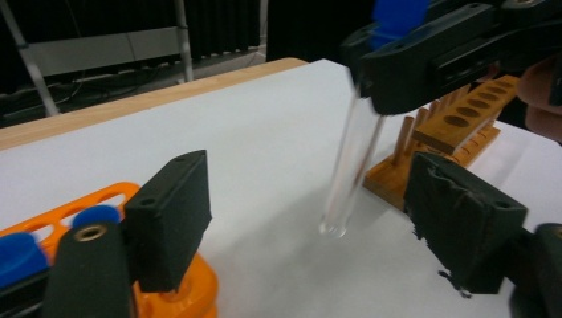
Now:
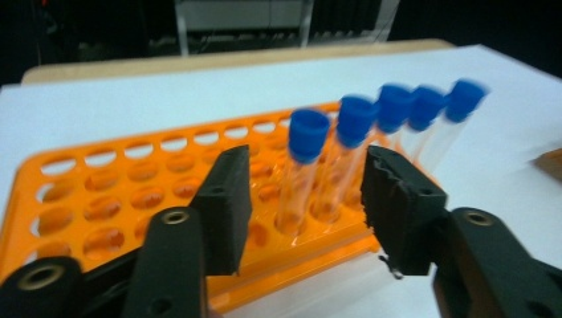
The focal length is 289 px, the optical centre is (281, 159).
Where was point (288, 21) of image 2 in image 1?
[166, 50]
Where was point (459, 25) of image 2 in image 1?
[321, 35]
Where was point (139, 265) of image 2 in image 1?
on the gripper
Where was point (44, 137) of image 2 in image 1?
out of view
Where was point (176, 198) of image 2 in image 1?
out of view
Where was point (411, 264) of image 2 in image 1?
on the gripper
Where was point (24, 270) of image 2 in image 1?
on the gripper
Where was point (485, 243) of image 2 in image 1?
on the gripper
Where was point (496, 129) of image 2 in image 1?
[331, 151]
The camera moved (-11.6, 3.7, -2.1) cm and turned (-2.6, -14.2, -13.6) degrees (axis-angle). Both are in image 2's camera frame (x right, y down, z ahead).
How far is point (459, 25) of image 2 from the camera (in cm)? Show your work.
In image 1: (321, 35)
Lens distortion: small
Corrected for the turn = (321, 35) rotated by (2.6, 14.2, 13.6) degrees = (433, 31)
Parallax in x = 433 - 459 = -26 px
Pixels from centre = 433 - 281 = 152 px
Depth = (focal length * move right - pixels from centre * move ahead) / parallax = (289 * (-11.6) - 152 * (-2.1)) / (-26) = (-3352.4 - (-319.2)) / (-26) = -3033.2 / (-26) = 116.7 cm
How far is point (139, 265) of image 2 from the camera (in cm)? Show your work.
In image 1: it moves with the camera, so can't triangulate
Depth by eye ≈ 5.6 cm
